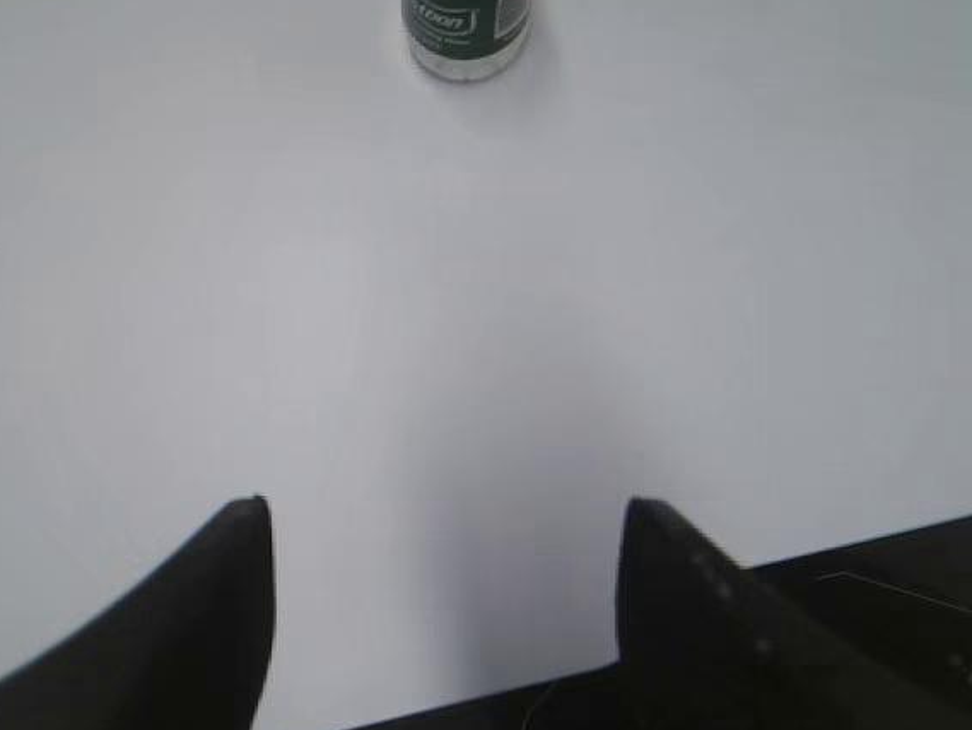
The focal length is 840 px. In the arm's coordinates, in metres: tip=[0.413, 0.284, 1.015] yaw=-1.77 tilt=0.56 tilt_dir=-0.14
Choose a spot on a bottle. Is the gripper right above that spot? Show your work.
Bottle: at (465, 0)
Going straight down, the gripper lands at: (451, 519)
Error right in the image ≈ 0.004 m
Error up in the image ≈ 0.199 m
Image right, in the arm's axes = (cos(yaw), sin(yaw)) = (cos(-1.77), sin(-1.77)) = (-0.198, -0.980)
Image up, in the arm's axes = (-sin(yaw), cos(yaw)) = (0.980, -0.198)
Move = error right × image right + error up × image up = 0.004 × (-0.198, -0.980) + 0.199 × (0.980, -0.198) = (0.194, -0.043) m
Goal = tip + move = (0.413, 0.284) + (0.194, -0.043) = (0.607, 0.241) m
Distance to move = √(0.194² + (-0.043)²) = 0.199 m
Lined up (within 0.02 m)? 0.199 ≥ 0.02, so no
